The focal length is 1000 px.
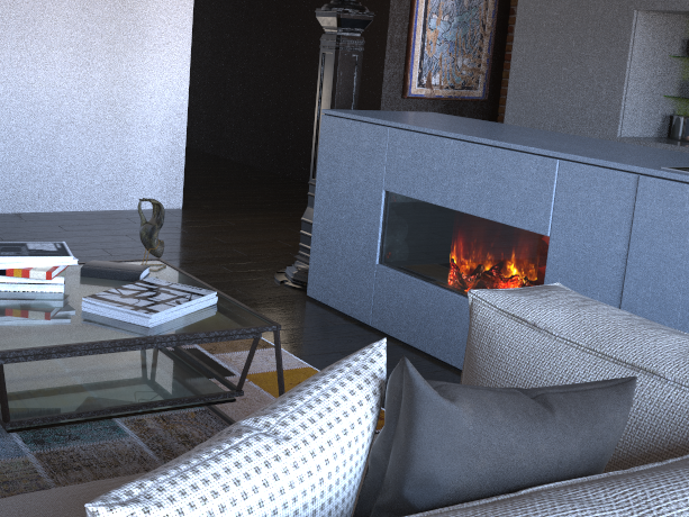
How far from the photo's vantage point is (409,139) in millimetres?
3782

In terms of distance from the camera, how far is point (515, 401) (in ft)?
4.16

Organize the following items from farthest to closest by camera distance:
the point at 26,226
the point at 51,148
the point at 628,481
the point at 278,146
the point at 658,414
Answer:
the point at 278,146
the point at 51,148
the point at 26,226
the point at 658,414
the point at 628,481

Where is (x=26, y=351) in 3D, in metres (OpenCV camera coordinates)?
(-0.71, 0.21, 2.19)

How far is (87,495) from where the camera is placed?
5.31 ft

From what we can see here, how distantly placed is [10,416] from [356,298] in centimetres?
198

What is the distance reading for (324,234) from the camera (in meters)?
4.29

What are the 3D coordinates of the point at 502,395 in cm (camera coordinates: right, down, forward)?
(20, 17, 127)

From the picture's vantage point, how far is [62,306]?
8.36 ft

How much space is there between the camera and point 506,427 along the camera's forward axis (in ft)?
4.02

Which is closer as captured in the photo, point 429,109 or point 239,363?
point 239,363

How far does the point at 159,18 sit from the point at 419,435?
5.23 m

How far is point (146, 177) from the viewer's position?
243 inches

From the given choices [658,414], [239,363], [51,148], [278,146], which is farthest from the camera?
[278,146]

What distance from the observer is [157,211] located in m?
2.99

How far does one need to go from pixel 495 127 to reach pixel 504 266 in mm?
771

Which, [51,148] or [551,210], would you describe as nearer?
[551,210]

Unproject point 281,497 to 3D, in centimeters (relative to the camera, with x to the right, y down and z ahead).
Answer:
(-7, 25, 107)

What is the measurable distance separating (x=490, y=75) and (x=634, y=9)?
6.24ft

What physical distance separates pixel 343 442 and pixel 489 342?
0.90 meters

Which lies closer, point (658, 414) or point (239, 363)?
point (658, 414)

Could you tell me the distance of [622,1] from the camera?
5.81 m

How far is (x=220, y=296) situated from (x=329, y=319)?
4.55 ft
